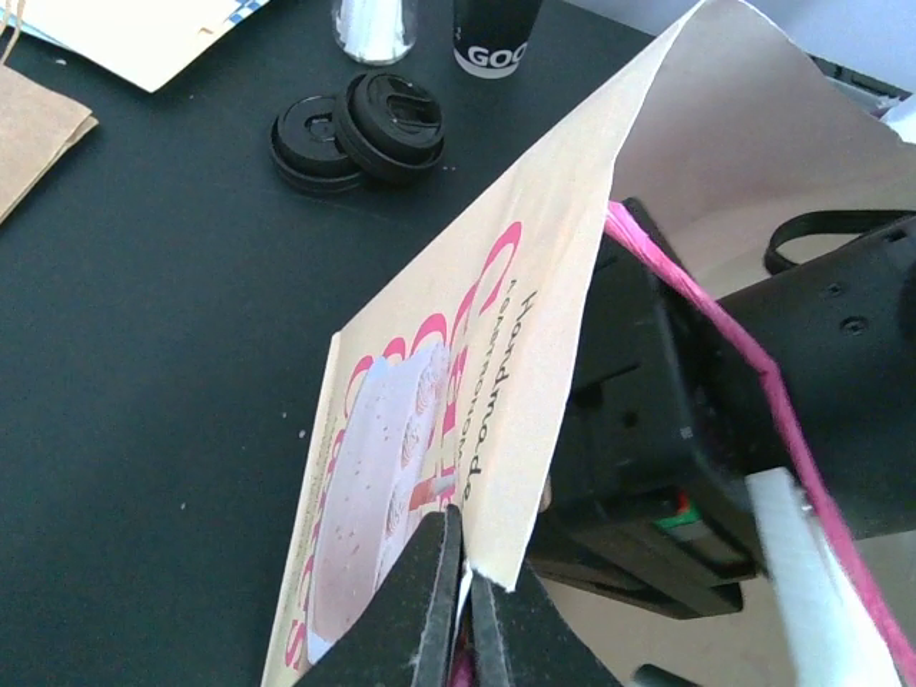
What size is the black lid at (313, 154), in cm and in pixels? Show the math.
Actual size ≈ 7.5 cm
Opposite edges: (293, 103), (329, 192)
Apparent size = sqrt((329 - 293)^2 + (192 - 103)^2) = 96 px
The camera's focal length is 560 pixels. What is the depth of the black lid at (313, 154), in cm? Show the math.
Depth = focal length * actual size / apparent size = 560 * 7.5 / 96 = 43.8 cm
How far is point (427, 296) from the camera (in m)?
0.177
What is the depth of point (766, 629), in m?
0.327
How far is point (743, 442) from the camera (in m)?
0.100
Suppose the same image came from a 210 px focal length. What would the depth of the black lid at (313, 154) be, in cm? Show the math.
Depth = focal length * actual size / apparent size = 210 * 7.5 / 96 = 16.4 cm
